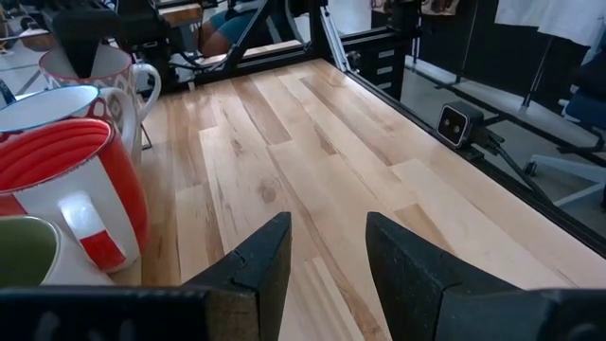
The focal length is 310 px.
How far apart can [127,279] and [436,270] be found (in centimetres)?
26.7

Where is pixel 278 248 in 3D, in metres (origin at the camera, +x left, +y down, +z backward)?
(0.007, 0.019, -0.077)

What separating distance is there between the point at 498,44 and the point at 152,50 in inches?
84.48

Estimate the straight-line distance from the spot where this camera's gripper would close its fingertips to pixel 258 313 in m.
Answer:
0.055

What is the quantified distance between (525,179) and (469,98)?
2.056 metres

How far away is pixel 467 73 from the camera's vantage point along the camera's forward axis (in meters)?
2.269

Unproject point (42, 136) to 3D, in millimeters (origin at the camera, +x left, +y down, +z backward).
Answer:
(199, -27, -230)

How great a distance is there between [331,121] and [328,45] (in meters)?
0.286

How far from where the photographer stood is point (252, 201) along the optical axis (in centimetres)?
36.6

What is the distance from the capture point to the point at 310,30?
0.705 meters

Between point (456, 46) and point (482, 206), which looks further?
point (456, 46)

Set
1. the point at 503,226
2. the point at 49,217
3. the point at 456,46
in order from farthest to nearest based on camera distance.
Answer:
1. the point at 456,46
2. the point at 503,226
3. the point at 49,217

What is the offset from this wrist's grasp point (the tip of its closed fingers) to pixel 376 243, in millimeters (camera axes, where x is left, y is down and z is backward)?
(-12, 3, 16)

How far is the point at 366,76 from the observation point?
78.4 cm

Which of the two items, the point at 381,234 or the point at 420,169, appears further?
the point at 420,169

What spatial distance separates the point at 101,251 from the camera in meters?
0.182

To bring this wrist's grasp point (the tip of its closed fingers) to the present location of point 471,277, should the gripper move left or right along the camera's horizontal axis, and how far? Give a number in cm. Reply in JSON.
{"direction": "right", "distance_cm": 2.4}

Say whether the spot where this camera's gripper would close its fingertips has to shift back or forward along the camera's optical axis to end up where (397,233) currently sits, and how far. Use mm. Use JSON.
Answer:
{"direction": "back", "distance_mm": 23}

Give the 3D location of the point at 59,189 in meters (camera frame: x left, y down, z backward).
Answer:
(0.146, 0.010, -0.180)

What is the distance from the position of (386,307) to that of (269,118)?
462 mm

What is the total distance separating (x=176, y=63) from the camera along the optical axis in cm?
64.7

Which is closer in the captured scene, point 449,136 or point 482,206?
point 482,206

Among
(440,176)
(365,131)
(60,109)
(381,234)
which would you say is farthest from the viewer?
(365,131)

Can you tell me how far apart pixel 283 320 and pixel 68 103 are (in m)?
0.265

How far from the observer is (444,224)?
31.4 centimetres

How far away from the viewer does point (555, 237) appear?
29.0 cm

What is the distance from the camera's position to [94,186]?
0.193m
